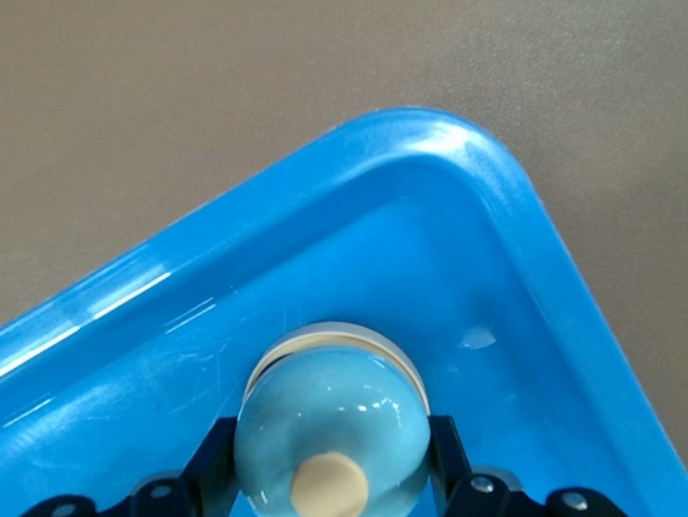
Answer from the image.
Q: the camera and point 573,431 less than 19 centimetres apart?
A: Yep.
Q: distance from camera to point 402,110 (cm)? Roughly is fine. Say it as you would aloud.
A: Thirteen centimetres.
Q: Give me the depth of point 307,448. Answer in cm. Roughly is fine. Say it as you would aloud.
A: Twelve centimetres.
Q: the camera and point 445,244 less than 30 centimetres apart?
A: Yep.
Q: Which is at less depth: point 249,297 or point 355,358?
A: Point 355,358.
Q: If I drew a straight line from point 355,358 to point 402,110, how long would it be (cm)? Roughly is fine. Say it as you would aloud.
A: Seven centimetres.
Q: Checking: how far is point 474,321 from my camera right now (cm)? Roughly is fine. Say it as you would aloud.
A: Sixteen centimetres.
